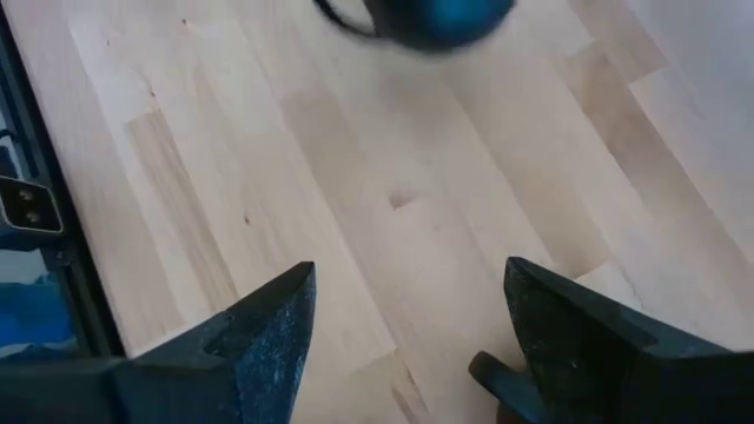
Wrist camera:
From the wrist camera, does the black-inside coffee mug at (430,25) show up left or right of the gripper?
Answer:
right
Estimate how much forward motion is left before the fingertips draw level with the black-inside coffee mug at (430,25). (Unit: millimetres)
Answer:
147
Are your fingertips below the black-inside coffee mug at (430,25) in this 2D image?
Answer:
yes
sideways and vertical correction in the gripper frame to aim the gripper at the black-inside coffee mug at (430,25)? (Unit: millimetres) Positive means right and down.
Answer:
(20, -79)
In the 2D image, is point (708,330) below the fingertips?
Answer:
yes
